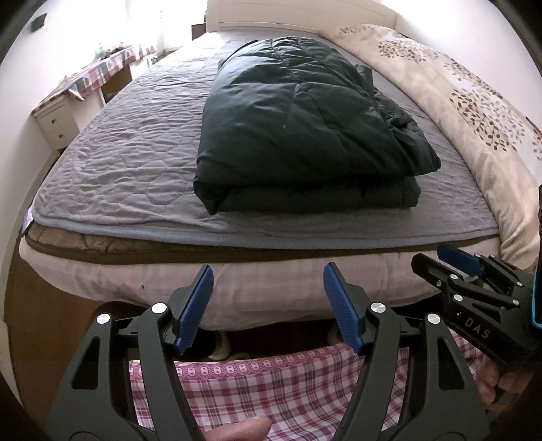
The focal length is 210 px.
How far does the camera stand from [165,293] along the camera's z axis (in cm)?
21.3

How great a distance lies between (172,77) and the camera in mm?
469

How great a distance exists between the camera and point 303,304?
9.33 inches

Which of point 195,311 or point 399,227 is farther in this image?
point 399,227

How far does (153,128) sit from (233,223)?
0.264 metres

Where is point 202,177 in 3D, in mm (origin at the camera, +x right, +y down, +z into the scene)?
(-61, -39, 178)

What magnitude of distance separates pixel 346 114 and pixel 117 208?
0.297 metres

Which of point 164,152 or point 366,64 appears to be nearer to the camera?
point 164,152

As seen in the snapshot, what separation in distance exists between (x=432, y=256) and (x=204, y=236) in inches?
12.50

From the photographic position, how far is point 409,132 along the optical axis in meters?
0.177

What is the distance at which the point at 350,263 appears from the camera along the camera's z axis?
0.758 feet

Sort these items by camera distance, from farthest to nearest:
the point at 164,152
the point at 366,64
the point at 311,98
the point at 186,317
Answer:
the point at 366,64, the point at 164,152, the point at 311,98, the point at 186,317

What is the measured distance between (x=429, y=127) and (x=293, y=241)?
60.9cm

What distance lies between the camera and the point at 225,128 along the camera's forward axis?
172mm

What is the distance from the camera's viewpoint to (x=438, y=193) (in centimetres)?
30.0

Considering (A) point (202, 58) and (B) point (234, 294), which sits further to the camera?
(A) point (202, 58)

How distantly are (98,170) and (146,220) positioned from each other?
165 millimetres

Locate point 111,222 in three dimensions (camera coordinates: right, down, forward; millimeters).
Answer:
(-210, 1, 215)

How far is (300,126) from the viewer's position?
166mm

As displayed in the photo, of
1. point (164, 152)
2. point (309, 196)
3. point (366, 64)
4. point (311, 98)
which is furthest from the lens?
point (366, 64)

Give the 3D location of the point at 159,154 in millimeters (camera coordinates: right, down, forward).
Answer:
(-173, -103, 280)

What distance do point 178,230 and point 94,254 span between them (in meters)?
0.136

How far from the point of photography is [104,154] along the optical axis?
10.96 inches
